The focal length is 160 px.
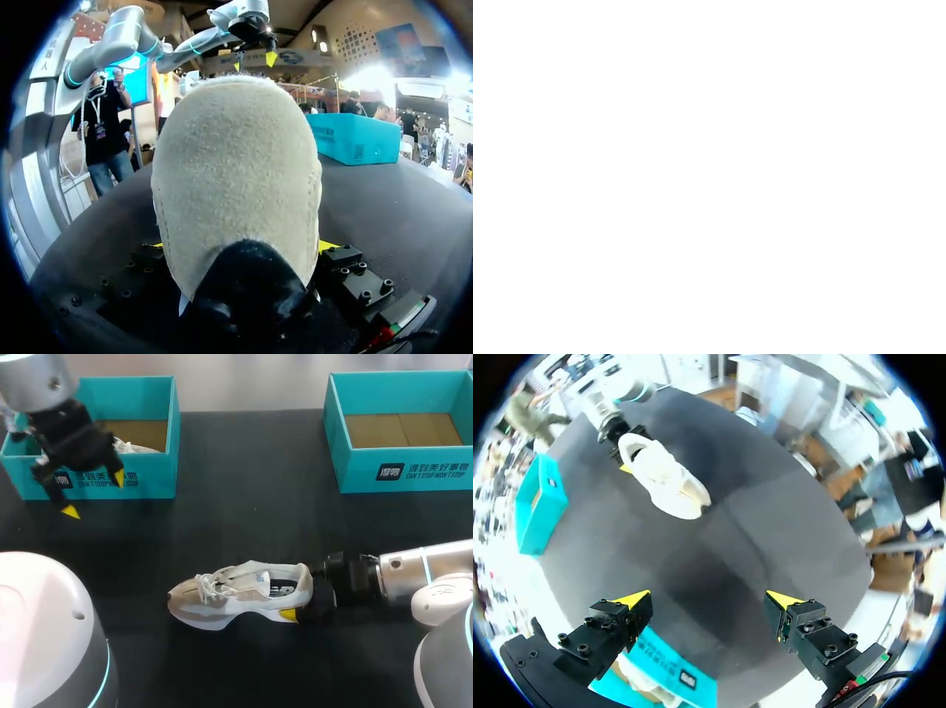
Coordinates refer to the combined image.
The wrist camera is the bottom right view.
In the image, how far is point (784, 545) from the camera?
362 mm

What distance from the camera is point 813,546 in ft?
1.178

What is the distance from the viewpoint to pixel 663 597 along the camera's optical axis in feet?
1.156

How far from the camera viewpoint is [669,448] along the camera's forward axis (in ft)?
1.324

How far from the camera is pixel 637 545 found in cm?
37.0

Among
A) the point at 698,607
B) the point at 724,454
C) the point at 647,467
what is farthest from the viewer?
the point at 724,454

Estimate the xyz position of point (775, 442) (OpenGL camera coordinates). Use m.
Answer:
(0.212, 0.290, -0.400)

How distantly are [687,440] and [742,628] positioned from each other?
549mm

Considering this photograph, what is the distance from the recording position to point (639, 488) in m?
0.389

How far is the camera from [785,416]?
508 mm

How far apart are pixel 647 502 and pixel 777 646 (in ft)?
1.769

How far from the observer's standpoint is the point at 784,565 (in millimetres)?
356

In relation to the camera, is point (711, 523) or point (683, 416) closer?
point (711, 523)

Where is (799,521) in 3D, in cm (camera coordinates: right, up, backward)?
(24.4, 3.6, -36.9)

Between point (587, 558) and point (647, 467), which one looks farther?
point (587, 558)

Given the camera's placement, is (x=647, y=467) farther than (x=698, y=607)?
No

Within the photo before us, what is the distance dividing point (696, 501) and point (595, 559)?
0.337m

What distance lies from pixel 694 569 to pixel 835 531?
0.426 m

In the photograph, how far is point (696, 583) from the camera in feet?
1.168

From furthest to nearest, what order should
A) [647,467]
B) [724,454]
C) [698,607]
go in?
[724,454] → [698,607] → [647,467]

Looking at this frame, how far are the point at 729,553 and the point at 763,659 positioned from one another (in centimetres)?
33.8

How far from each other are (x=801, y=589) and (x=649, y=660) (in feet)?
1.343

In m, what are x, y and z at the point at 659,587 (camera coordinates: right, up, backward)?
(-0.120, -0.130, -0.356)
